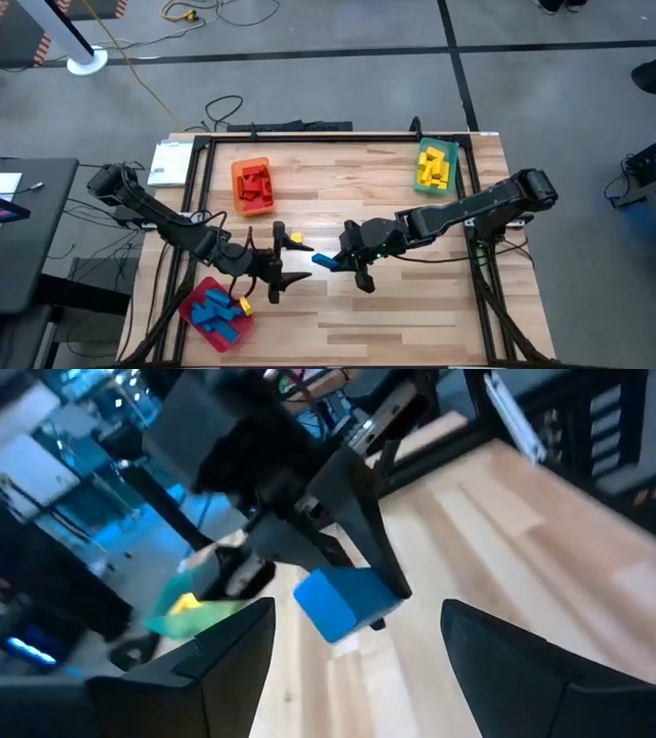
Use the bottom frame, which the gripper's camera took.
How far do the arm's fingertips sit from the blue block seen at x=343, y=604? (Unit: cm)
0.7 cm
